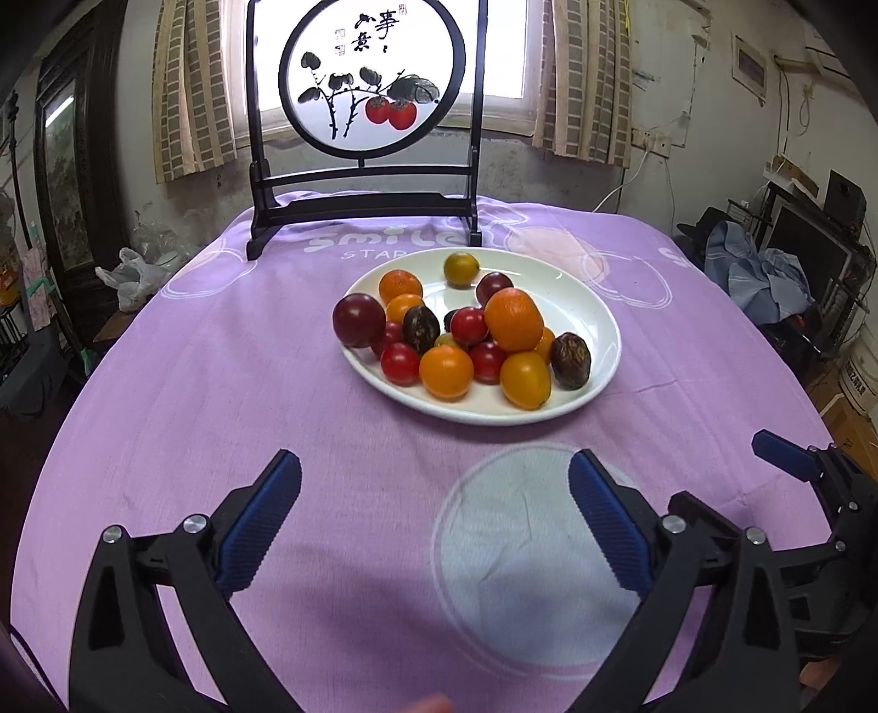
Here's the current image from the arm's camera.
Comparing the black-framed round painted screen and the dark red plum, the smaller distance from the camera belongs to the dark red plum.
The actual distance between the white plate at (582, 307) and the dark red plum at (358, 320) is close to 23 centimeters.
Measured across, the dark red plum comes to 4 centimeters.
By my estimate, the white plate is 32 centimeters from the camera.
